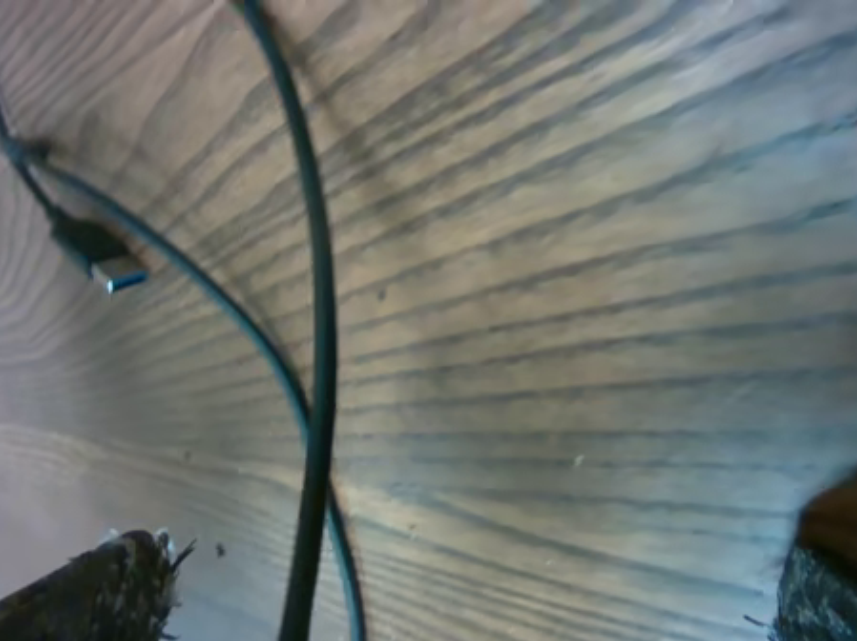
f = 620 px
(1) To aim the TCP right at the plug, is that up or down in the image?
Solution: up
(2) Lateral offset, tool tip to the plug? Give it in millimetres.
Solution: left: 129
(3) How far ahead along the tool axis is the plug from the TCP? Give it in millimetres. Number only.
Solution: 125
